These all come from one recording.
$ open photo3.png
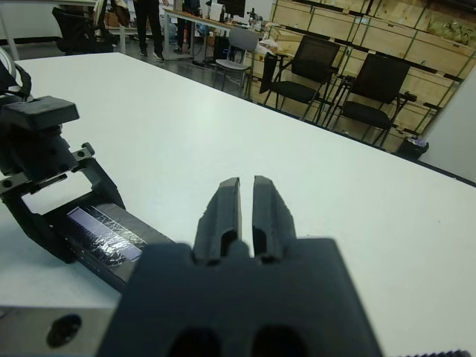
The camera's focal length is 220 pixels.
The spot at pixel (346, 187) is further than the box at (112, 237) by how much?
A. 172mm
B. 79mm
A
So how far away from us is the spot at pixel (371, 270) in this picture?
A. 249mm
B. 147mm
A
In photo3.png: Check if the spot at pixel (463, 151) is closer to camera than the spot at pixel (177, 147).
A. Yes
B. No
B
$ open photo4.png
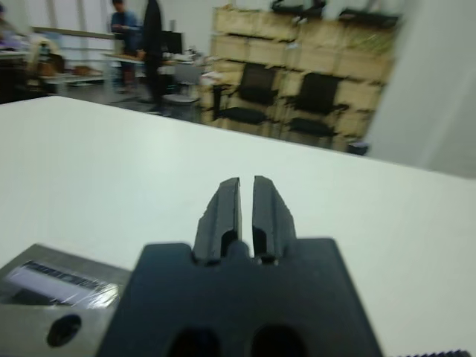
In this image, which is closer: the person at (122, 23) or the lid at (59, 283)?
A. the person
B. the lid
B
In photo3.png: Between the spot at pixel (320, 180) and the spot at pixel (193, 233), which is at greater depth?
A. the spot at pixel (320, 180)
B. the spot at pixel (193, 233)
A
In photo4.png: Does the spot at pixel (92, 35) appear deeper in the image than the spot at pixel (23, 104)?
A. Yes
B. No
A
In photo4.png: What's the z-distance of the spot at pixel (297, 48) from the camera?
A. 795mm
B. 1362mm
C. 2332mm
C
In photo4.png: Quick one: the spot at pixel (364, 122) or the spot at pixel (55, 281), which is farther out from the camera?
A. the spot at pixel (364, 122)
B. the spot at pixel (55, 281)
A
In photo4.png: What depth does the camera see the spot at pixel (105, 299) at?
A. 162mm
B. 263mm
A
